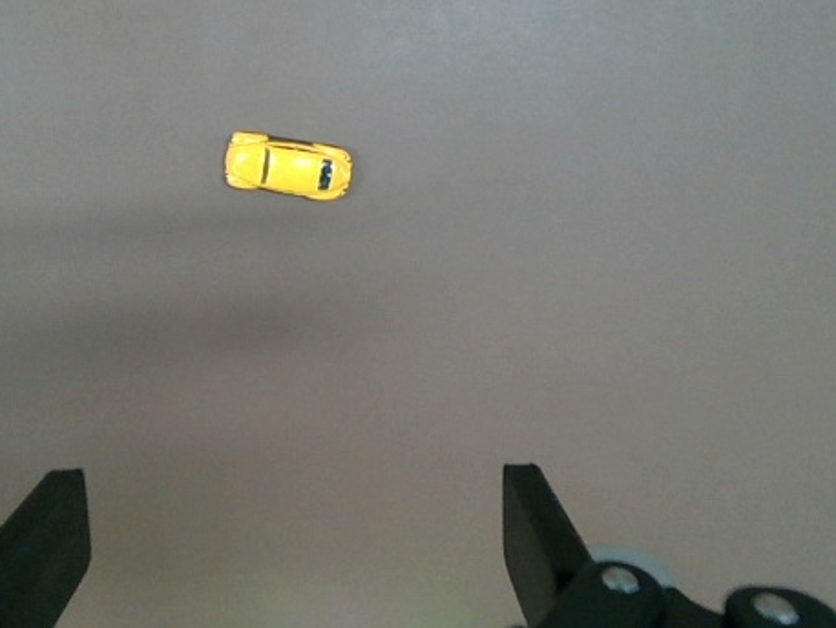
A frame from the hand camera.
> How far should the jaws open to grab the yellow beetle car?
Somewhere near 4.4 centimeters.
> How far does the yellow beetle car lie from the point of view of this shot?
Looks like 57.3 centimeters.
> length the yellow beetle car please
10.5 centimeters.
